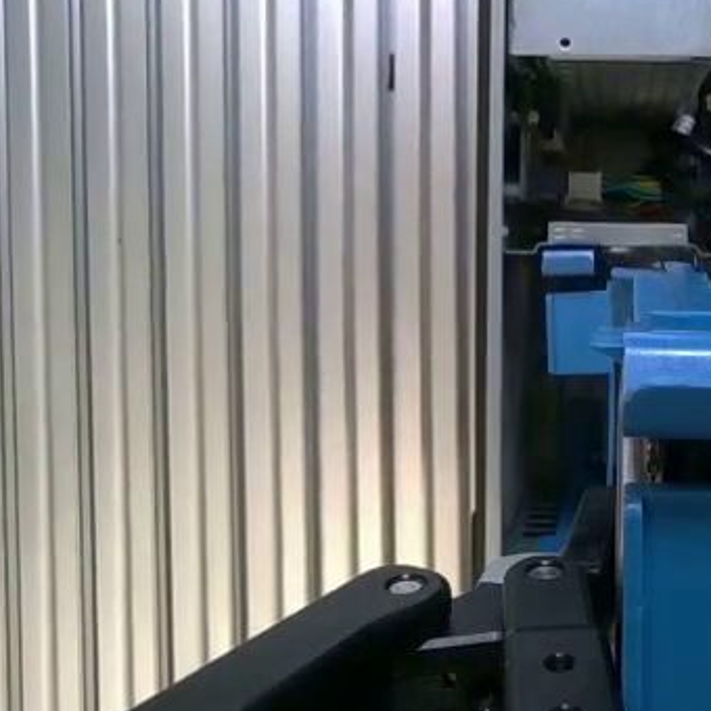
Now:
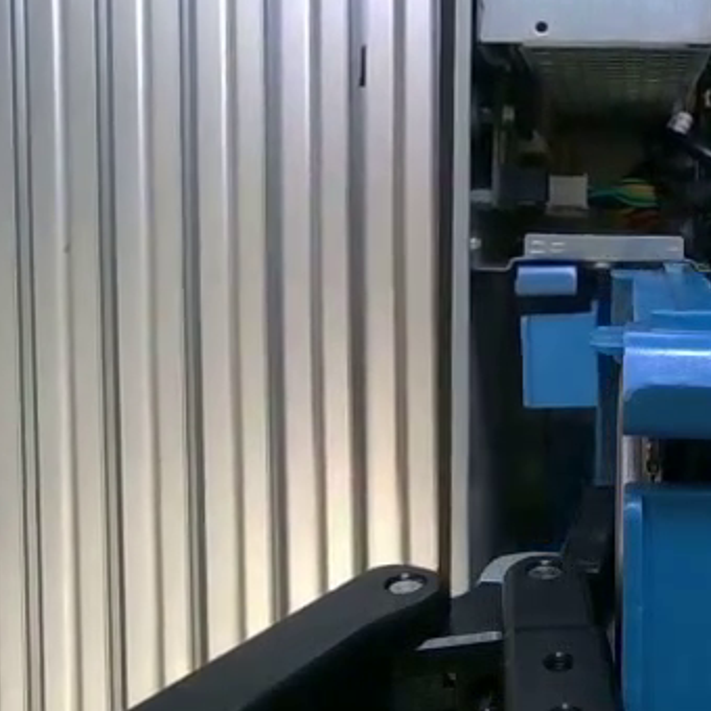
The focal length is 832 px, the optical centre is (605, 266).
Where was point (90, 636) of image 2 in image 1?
[140, 596]
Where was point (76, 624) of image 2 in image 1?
[126, 585]
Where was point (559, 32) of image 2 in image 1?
[580, 47]
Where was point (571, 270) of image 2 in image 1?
[590, 254]
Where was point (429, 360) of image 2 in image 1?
[452, 343]
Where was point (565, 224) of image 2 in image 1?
[582, 214]
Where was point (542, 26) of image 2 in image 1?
[566, 41]
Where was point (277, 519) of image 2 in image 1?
[311, 489]
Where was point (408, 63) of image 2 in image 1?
[433, 69]
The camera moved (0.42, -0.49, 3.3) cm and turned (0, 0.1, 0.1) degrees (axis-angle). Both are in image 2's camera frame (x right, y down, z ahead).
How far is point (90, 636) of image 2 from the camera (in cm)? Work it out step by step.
Same point in image 1: (140, 596)
Lens distortion: too large to triangulate
Estimated depth ≈ 37.8 cm
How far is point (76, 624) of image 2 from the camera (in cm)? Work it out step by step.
Same point in image 1: (126, 585)
Lens distortion: too large to triangulate
Estimated depth ≈ 38.0 cm
